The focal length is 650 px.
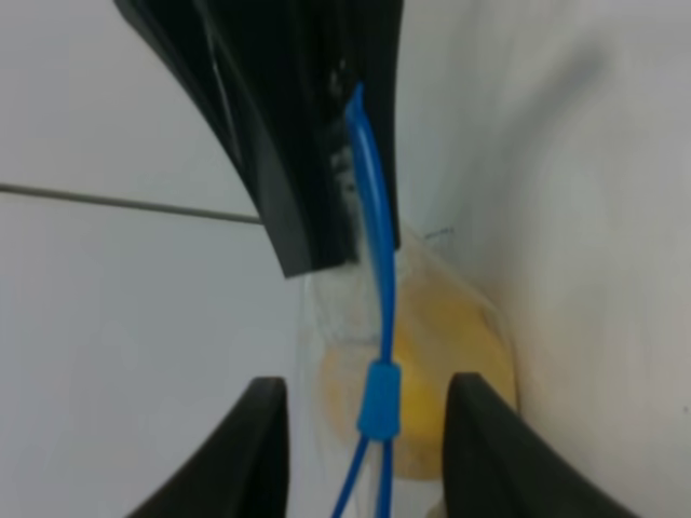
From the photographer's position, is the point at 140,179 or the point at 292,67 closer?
the point at 292,67

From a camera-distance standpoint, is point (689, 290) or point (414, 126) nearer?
point (689, 290)

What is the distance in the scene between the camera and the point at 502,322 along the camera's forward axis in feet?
0.981

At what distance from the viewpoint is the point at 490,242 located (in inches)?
12.41

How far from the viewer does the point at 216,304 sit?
0.486 metres

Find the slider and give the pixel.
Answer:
(381, 399)

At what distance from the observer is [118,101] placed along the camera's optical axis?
0.520 m

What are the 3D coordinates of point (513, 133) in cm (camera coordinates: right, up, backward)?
(7.8, 5.6, -30.5)

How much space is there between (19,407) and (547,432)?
0.343 meters

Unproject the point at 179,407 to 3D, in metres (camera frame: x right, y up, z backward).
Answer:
(-0.114, -0.105, -0.457)

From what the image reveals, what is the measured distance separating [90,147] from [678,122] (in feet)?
1.378

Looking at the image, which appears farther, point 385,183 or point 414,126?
point 414,126

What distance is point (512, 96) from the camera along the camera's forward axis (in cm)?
30.9

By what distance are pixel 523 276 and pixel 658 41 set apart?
10.7 cm

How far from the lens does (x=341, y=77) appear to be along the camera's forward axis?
0.459 feet

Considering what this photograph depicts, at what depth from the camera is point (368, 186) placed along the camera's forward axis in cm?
14.2

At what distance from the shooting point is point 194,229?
0.499 metres

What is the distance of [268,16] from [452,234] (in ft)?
0.757
